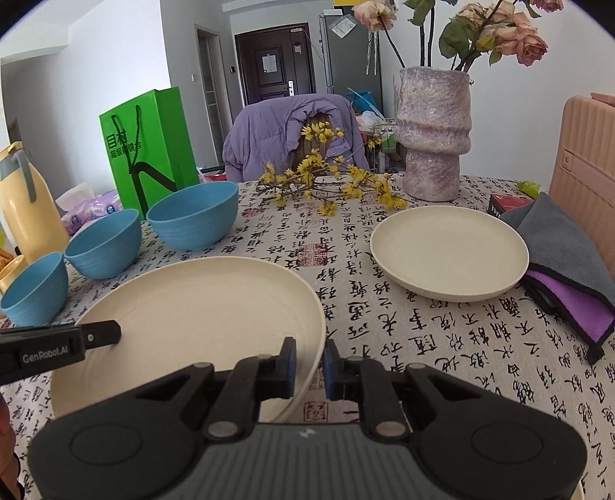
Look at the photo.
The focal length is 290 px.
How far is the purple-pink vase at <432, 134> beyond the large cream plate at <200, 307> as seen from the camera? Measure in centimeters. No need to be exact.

18

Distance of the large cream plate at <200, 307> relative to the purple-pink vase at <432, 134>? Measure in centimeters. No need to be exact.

41

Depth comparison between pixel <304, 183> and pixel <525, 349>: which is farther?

pixel <304, 183>

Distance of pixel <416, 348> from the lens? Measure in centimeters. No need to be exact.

23

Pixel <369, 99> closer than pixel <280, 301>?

Nope.

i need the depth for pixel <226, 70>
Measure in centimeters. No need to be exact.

327

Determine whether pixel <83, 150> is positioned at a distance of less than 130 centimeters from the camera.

Nope.

